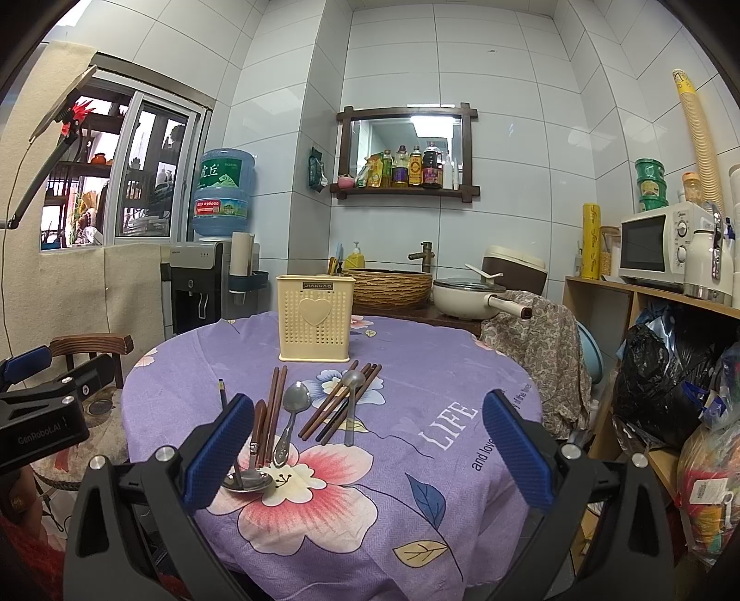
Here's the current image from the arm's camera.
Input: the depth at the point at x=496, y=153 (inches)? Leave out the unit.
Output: 46.6
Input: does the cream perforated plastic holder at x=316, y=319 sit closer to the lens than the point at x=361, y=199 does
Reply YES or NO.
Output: YES
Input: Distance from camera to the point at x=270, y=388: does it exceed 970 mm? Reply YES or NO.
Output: NO
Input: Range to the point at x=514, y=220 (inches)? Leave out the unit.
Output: 48.4
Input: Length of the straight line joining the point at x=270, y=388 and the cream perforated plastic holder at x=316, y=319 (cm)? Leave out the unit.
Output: 15.5
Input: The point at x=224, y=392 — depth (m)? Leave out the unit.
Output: 0.353
